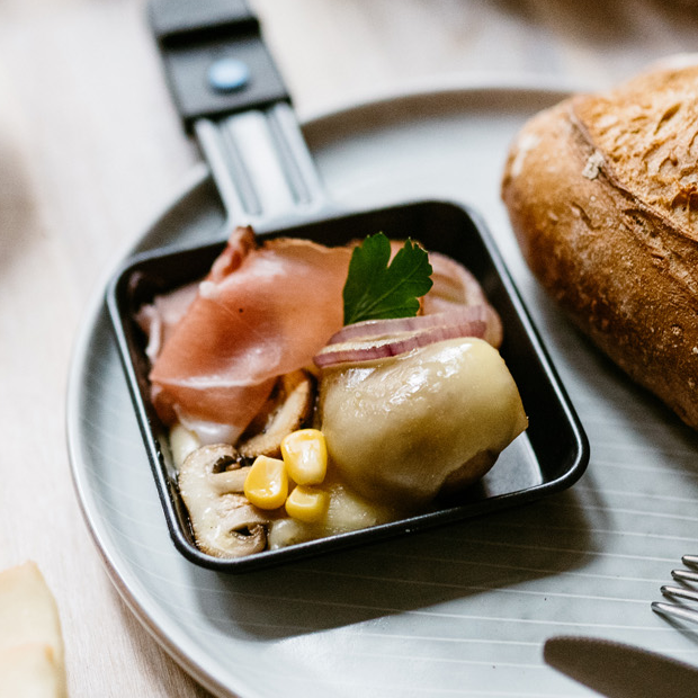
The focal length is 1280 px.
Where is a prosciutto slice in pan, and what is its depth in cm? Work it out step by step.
Position in the image: (261, 328)
Edge pixels: (151, 373), (453, 259)
Apparent size = sqrt((453 - 151)^2 + (373 - 259)^2) = 323 px
Physical size: about 7.6 cm
Depth = focal length * physical size / apparent size = 1280 * 7.6 / 323 = 30.1 cm
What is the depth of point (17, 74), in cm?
41.8
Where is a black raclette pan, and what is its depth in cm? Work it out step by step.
Position in the image: (302, 209)
Edge pixels: (151, 5), (491, 510)
Apparent size = sqrt((491 - 151)^2 + (510 - 5)^2) = 609 px
Physical size: about 16.1 cm
Depth = focal length * physical size / apparent size = 1280 * 16.1 / 609 = 33.8 cm
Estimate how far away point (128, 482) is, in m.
0.303
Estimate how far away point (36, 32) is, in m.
0.432
